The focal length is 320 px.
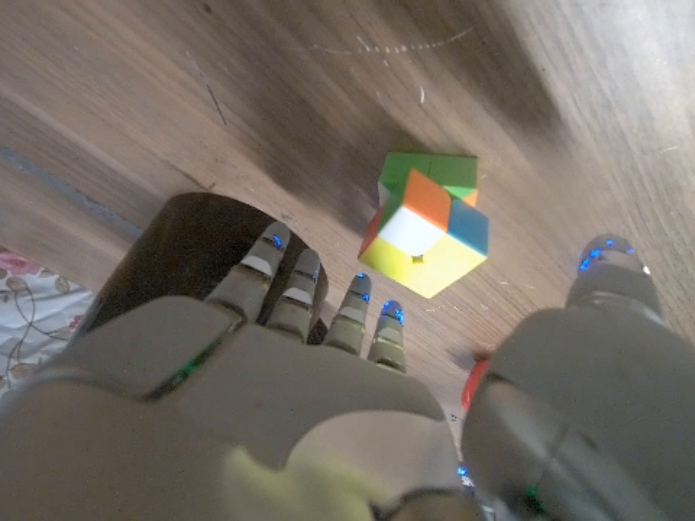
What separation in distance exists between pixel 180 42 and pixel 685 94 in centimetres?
22.4

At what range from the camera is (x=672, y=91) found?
12.1 centimetres

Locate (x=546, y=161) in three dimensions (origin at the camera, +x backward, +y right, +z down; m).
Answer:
(-0.156, 0.099, -0.045)

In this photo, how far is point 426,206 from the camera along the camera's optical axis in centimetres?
14.5

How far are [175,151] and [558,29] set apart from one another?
0.731ft

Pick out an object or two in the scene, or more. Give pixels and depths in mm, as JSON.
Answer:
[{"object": "cube", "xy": [424, 223], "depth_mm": 143}]

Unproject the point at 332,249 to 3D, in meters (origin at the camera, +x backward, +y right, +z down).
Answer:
(-0.259, -0.011, -0.008)

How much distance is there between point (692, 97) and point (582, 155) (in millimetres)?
39

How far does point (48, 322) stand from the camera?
1.540ft

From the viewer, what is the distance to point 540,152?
15.4 centimetres

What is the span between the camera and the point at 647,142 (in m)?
0.136

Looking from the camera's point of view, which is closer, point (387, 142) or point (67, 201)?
point (387, 142)

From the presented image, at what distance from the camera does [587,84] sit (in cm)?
12.8

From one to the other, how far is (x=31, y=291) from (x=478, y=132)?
1.937ft

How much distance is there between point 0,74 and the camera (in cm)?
22.3

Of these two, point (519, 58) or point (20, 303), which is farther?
point (20, 303)

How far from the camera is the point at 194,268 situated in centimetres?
21.8

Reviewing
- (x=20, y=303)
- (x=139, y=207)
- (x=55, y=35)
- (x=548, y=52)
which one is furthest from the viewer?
(x=20, y=303)
